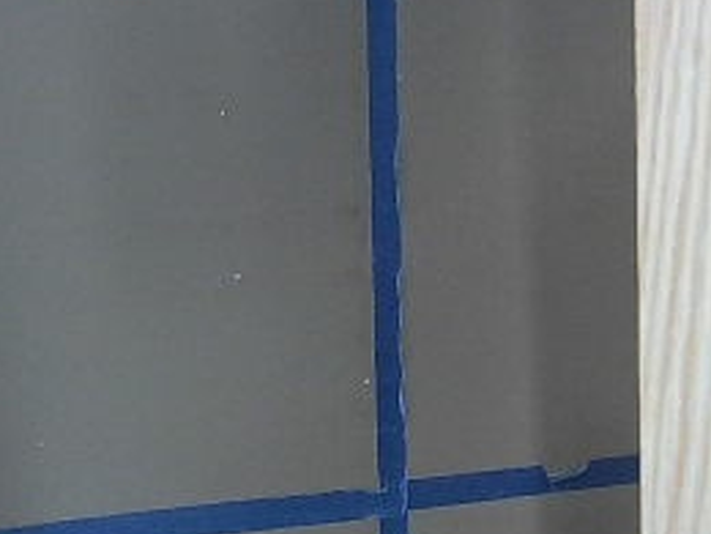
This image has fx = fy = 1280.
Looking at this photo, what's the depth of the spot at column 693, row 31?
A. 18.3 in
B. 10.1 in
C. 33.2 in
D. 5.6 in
B

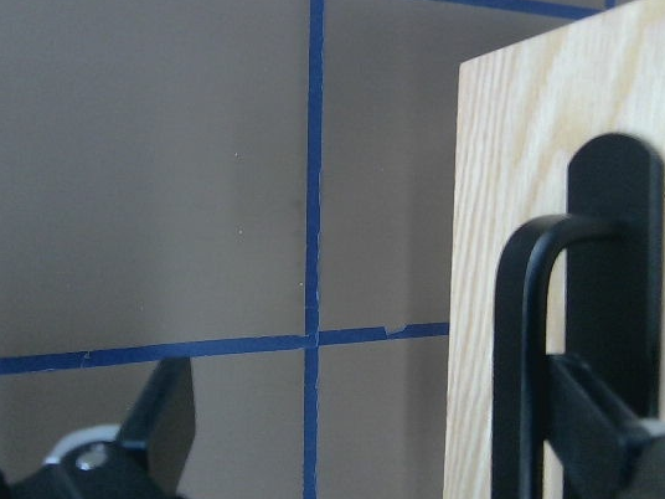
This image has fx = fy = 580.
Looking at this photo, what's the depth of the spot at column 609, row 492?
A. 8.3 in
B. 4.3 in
B

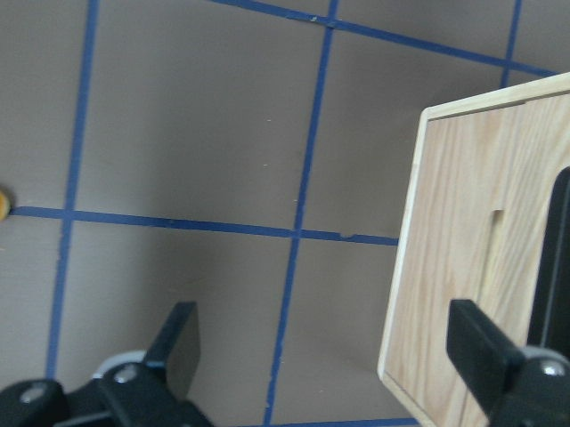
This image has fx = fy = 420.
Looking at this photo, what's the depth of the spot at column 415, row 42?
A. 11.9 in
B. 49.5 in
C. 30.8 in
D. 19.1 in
D

